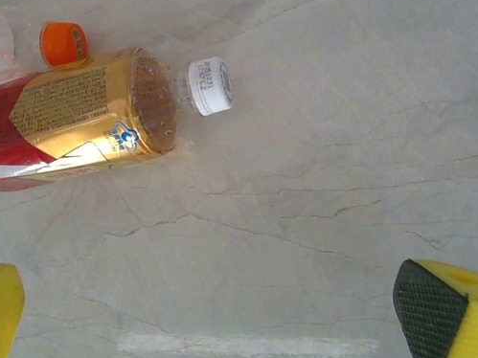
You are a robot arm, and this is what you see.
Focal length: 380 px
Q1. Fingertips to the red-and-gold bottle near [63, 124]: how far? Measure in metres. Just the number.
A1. 0.141

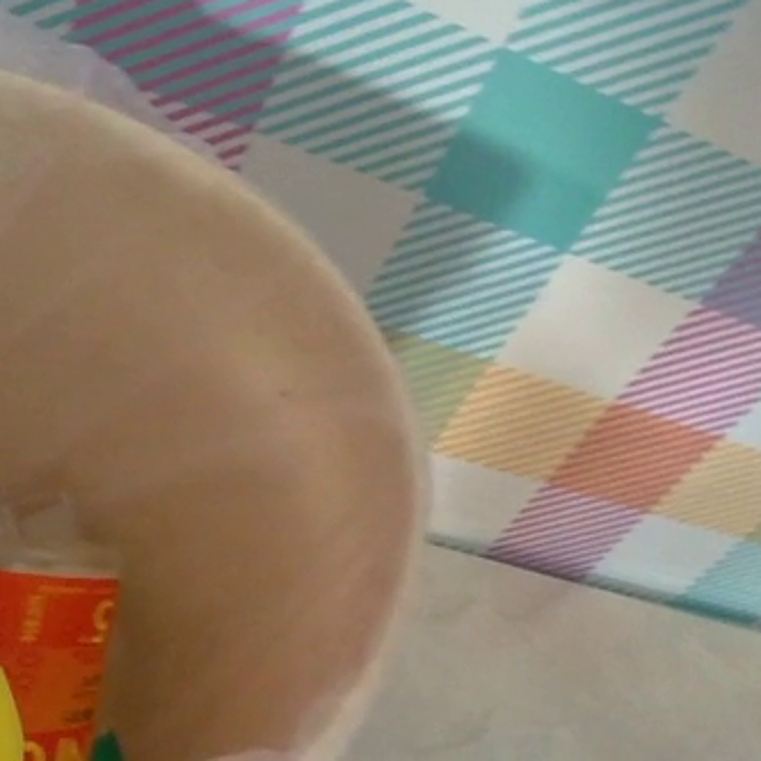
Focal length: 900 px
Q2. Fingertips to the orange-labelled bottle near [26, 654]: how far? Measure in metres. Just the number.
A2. 0.262

